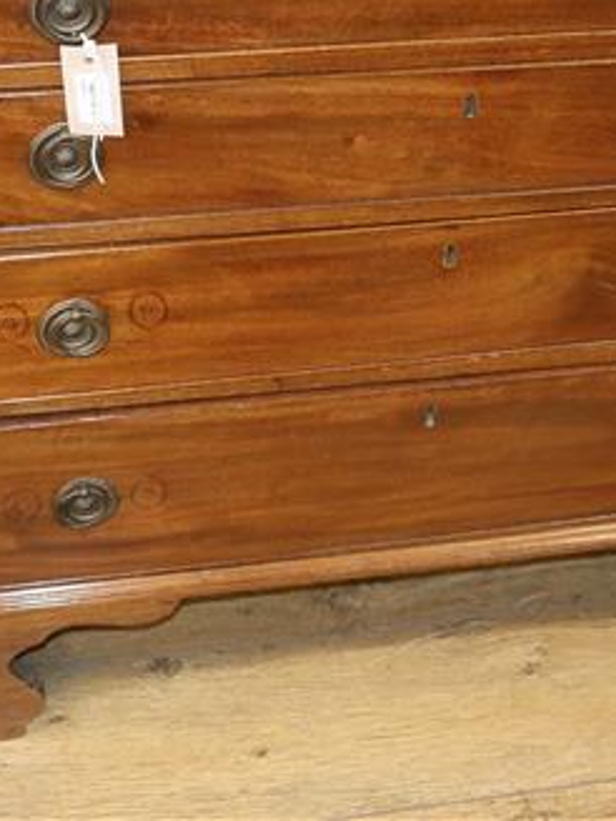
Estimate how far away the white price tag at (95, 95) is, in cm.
143.0
